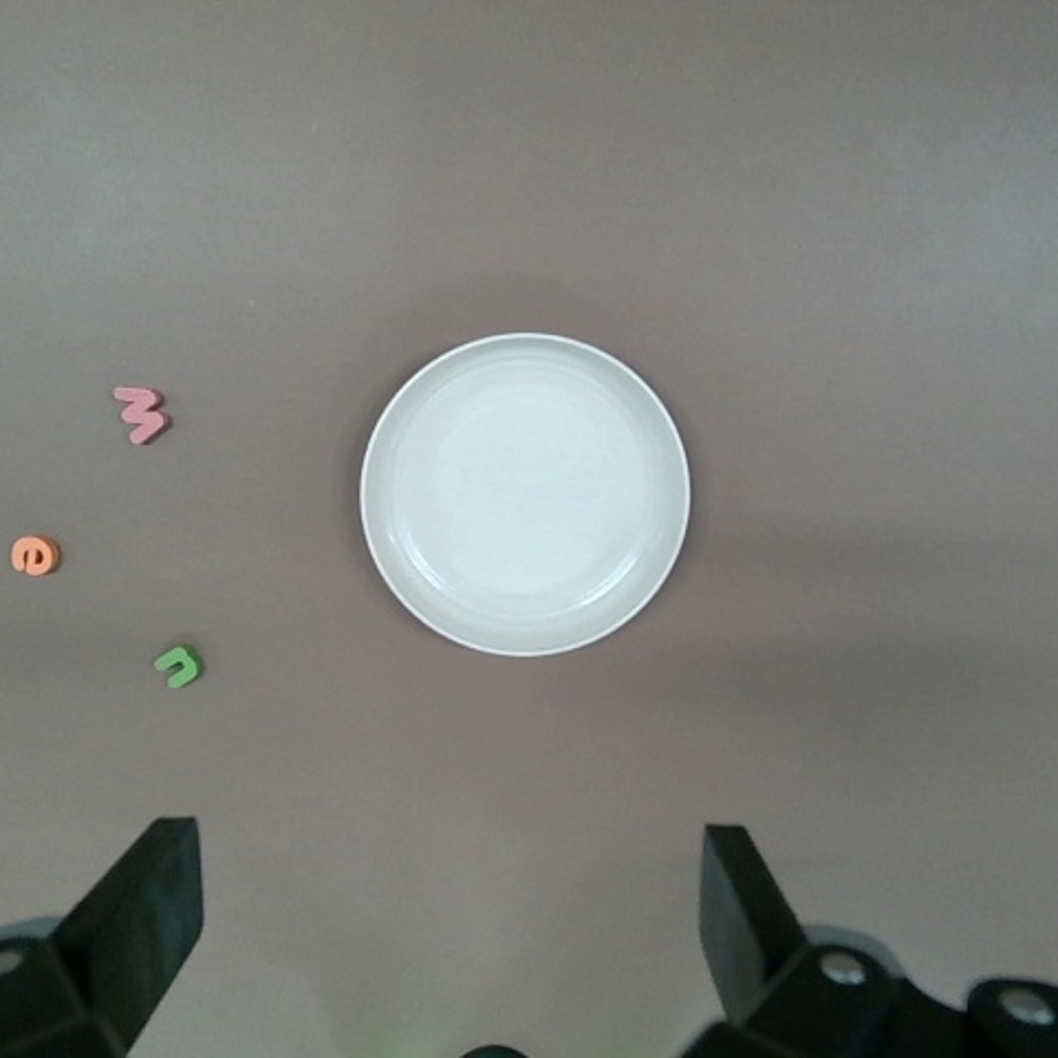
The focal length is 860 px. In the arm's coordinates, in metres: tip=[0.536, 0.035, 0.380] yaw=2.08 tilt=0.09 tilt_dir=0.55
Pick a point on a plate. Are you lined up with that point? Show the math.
Plate: pixel (525, 474)
Spot straight below the gripper: (488, 504)
Error right in the picture ≈ 0.023 m
Error up in the picture ≈ 0.018 m
Picture right, in the arm's axes = (cos(yaw), sin(yaw)) = (cos(2.08), sin(2.08)) = (-0.487, 0.873)
Picture up, in the arm's axes = (-sin(yaw), cos(yaw)) = (-0.873, -0.487)
Move = error right × picture right + error up × picture up = 0.023 × (-0.487, 0.873) + 0.018 × (-0.873, -0.487) = (-0.027, 0.011) m
Goal = tip + move = (0.536, 0.035) + (-0.027, 0.011) = (0.509, 0.046) m
Length of the move = √((-0.027)² + 0.011²) = 0.029 m
Lined up (within 0.02 m)? 0.029 ≥ 0.02, so no
